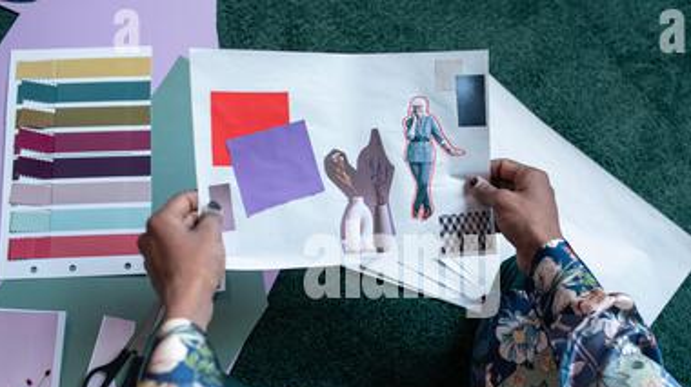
* **real length of the cut-out figure of woman:** 0.13 m
* **object width the purple paper square at (x=275, y=166):** 0.08 m
* **the cut-out figure of woman measured width:** 0.06 m
